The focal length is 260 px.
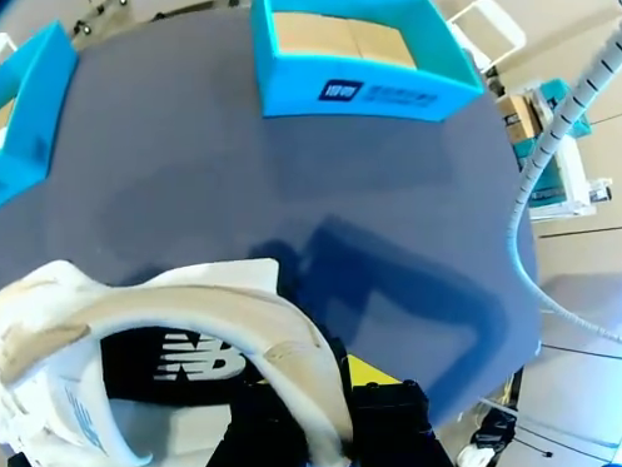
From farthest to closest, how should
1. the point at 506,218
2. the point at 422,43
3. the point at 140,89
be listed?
the point at 506,218
the point at 422,43
the point at 140,89

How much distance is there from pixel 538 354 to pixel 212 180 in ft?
7.395

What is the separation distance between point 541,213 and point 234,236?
5.083ft

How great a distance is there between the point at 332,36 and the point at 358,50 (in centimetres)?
6.3

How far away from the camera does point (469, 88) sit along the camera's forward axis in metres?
0.343

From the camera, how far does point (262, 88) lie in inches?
14.22

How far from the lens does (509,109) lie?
1114mm

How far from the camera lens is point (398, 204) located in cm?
42.8

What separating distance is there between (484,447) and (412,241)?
213.0 centimetres

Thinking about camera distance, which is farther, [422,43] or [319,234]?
[422,43]

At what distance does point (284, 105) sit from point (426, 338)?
0.454m

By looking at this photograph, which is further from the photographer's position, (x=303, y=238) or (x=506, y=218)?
(x=506, y=218)

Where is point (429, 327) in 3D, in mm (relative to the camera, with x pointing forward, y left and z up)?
(416, -212, -165)

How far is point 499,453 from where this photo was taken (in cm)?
113.9

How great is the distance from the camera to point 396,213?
424 millimetres

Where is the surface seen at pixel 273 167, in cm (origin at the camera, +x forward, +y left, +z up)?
(38.2, 5.6, 9.9)

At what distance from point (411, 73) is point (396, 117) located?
0.482 ft

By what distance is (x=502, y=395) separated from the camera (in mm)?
1439

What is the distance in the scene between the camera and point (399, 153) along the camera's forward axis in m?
0.444

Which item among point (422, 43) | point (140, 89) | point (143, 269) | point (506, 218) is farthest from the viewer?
point (506, 218)

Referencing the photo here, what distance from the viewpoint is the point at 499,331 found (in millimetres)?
469

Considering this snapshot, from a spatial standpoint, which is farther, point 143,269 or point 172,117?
point 172,117

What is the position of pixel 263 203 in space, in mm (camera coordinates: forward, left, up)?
(371, 68, 43)
